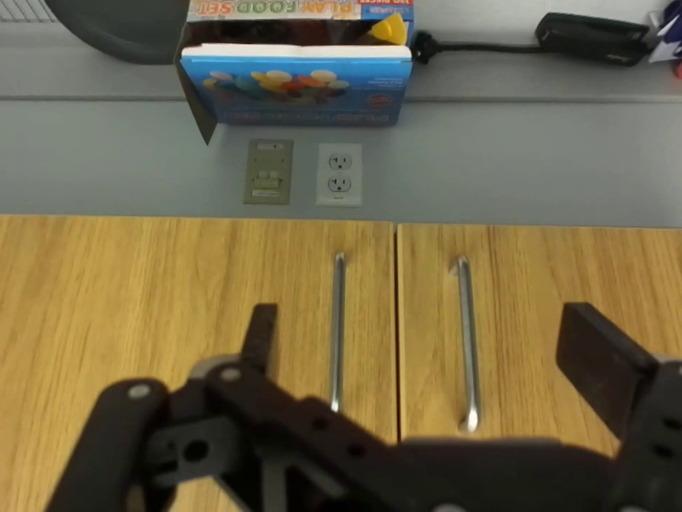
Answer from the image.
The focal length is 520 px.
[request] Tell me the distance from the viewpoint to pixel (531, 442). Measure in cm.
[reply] roughly 9.9 cm
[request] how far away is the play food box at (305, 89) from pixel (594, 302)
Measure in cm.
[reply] roughly 48.9 cm
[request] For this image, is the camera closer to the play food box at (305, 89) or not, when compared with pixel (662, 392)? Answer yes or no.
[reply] no
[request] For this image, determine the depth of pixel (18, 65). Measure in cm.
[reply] roughly 89.3 cm
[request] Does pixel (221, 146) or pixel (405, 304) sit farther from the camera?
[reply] pixel (221, 146)
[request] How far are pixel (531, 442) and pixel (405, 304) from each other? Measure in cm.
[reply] roughly 25.1 cm
